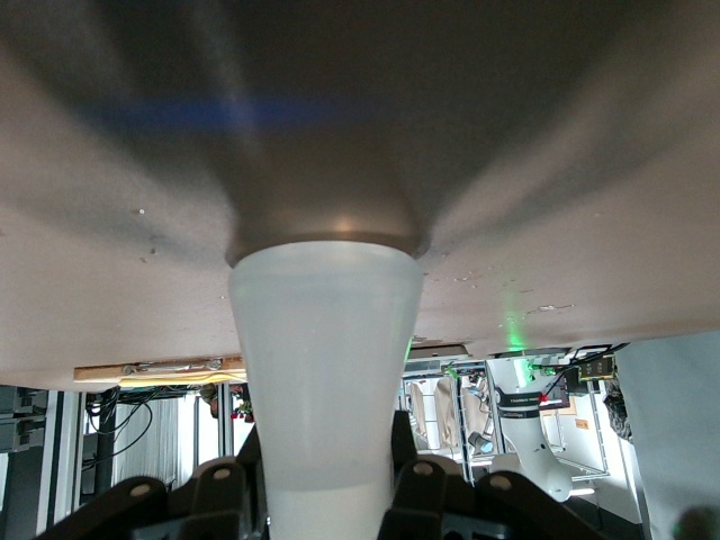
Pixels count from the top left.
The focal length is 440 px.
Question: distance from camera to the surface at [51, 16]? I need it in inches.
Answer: I'd say 2.0 inches.

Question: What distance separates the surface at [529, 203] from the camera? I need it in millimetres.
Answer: 120 millimetres from the camera.

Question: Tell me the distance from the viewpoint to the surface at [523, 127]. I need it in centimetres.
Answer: Estimated at 8.2 centimetres.

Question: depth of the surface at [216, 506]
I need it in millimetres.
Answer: I'd say 101 millimetres.

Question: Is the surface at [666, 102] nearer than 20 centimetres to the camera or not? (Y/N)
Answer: Y

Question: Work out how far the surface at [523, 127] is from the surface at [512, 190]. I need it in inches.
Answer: Roughly 1.2 inches in a straight line.

